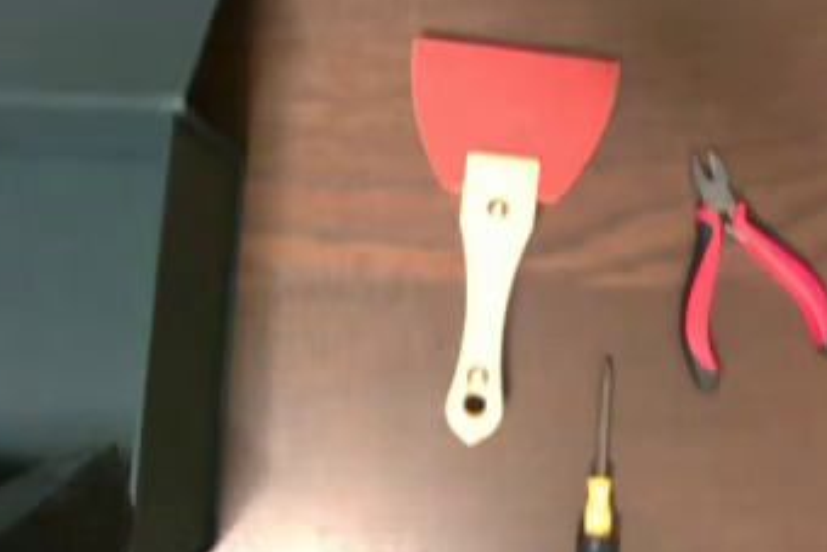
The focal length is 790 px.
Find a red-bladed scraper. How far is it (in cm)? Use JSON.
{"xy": [507, 249], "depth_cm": 35.7}
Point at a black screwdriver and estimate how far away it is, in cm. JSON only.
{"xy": [594, 514], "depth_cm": 34.2}
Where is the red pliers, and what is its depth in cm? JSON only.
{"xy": [782, 271], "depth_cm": 36.3}
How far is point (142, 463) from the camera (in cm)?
27.9
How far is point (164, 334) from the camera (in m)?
0.299
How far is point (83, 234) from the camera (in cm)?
36.7
